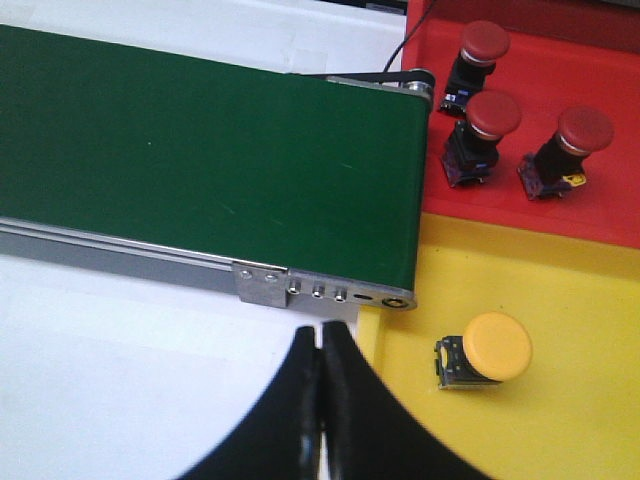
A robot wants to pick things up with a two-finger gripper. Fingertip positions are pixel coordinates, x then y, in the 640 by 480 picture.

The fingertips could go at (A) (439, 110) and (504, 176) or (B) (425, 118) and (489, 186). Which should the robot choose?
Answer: A

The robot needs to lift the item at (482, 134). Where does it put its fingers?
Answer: [[443, 119], [517, 154]]

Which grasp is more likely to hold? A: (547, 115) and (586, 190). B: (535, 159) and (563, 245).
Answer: A

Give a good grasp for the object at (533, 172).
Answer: [[530, 129], [600, 177]]

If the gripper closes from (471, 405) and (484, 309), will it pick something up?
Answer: Yes

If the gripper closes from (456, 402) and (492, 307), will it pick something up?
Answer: Yes

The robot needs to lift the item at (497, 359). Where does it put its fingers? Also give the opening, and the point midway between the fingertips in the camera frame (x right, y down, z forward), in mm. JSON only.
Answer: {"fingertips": [[451, 313], [512, 401]], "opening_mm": 59, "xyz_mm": [99, 77, 297]}

